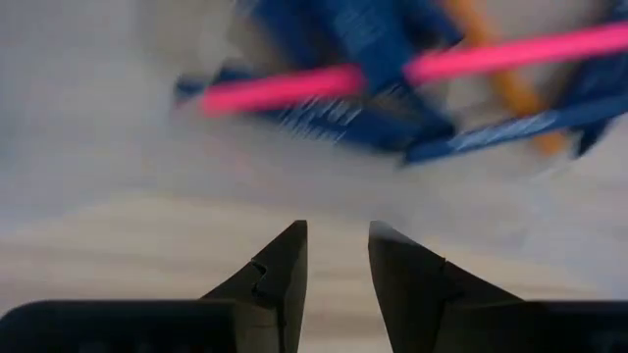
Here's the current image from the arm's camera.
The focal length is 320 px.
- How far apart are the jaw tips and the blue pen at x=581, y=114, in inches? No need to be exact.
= 4
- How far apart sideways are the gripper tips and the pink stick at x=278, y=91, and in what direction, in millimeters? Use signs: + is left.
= 22
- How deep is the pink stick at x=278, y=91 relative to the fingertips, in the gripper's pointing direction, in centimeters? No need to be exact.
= 2
